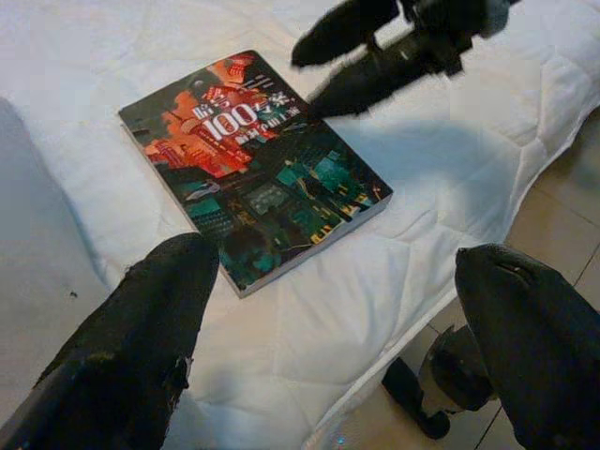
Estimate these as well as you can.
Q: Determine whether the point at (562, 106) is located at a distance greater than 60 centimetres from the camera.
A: No.
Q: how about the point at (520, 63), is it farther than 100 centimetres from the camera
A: No.
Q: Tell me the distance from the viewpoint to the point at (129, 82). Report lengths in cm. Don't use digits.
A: Thirty-seven centimetres.
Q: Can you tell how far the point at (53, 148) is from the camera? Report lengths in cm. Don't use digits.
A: Thirty-three centimetres.
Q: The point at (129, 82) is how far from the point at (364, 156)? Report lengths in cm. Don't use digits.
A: Twenty-four centimetres.
